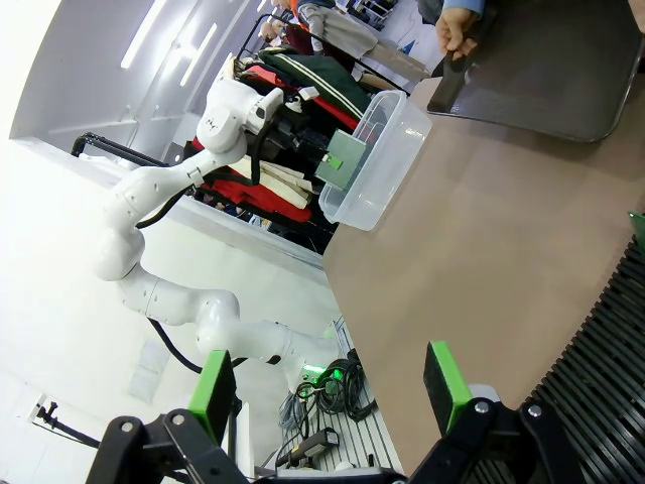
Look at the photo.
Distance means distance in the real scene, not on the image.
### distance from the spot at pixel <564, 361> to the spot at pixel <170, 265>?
About 196.8 centimetres

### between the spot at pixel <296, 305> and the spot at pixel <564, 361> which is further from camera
The spot at pixel <296, 305>

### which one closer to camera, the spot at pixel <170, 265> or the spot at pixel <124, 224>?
The spot at pixel <124, 224>

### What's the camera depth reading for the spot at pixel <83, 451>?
About 199.0 centimetres

